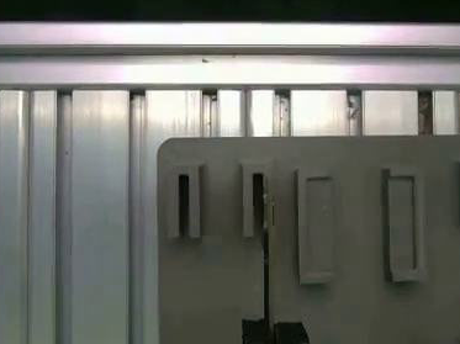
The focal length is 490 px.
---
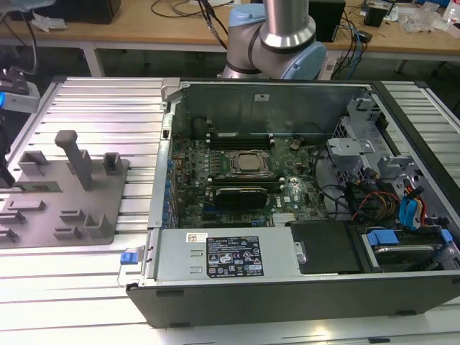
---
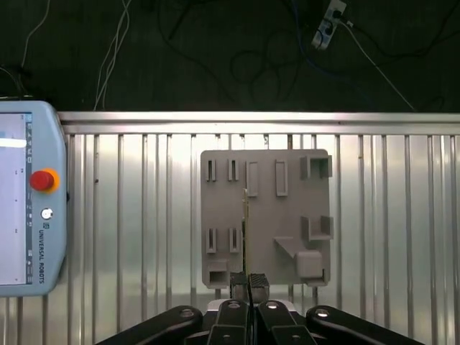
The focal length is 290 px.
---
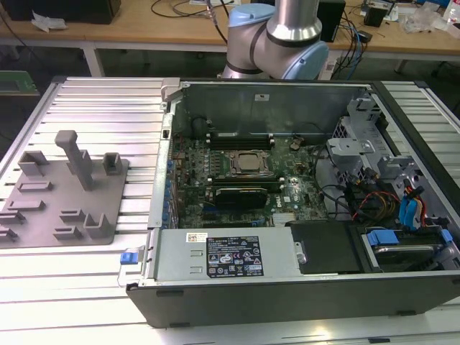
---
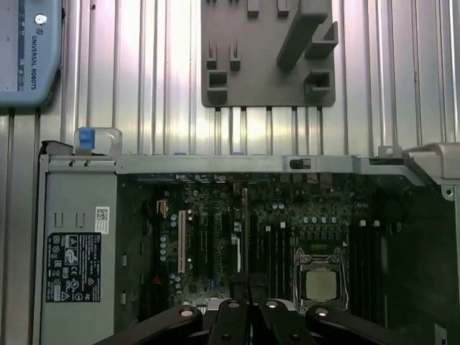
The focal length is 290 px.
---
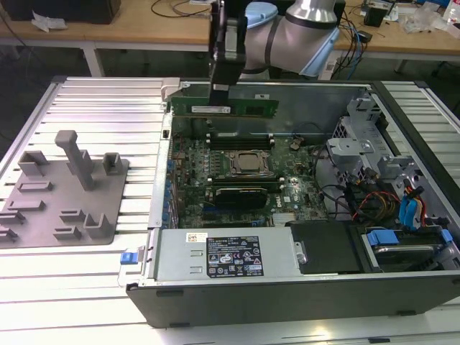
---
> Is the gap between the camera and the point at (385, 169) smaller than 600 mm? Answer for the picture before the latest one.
yes
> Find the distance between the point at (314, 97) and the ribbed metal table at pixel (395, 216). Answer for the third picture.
I get 953 mm.
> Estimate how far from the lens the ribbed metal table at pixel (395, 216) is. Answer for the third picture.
471 mm, roughly.
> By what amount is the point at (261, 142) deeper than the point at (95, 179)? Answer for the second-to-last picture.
174 mm behind.
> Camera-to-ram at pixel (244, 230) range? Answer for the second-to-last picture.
Looks like 408 mm.
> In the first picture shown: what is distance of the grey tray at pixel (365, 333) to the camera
Around 260 mm.
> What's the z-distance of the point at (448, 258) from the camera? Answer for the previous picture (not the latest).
Somewhere near 280 mm.
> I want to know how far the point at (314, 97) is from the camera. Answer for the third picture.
Roughly 1313 mm from the viewpoint.
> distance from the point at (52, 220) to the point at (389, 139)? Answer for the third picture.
It comes to 552 mm.
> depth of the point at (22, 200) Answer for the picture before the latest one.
I'd say 423 mm.
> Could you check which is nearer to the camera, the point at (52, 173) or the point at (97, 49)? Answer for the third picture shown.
The point at (52, 173) is the nearer one.
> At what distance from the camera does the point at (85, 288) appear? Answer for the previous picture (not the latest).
That's 261 mm.
